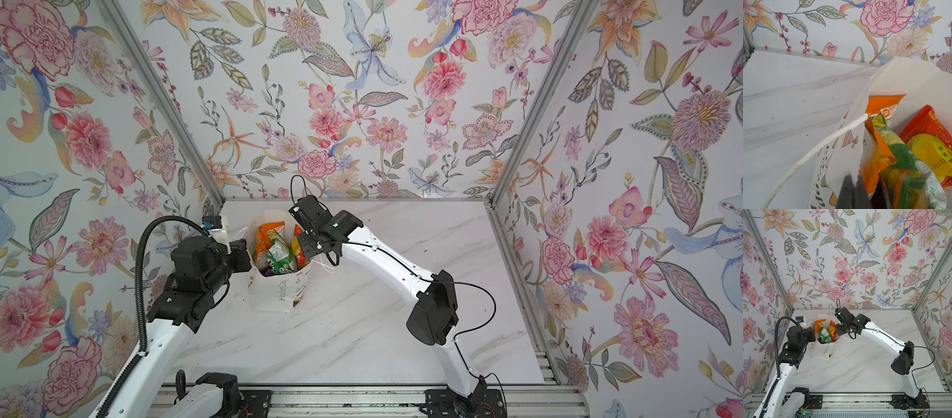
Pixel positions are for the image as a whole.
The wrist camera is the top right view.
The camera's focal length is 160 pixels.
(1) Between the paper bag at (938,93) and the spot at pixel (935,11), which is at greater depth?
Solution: The spot at pixel (935,11).
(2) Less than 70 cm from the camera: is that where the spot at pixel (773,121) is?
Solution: Yes.
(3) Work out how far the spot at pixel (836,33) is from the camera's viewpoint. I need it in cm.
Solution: 51.6 cm.
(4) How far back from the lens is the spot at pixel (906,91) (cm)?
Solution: 19.0 cm.
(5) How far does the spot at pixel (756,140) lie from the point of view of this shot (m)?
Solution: 0.373 m.
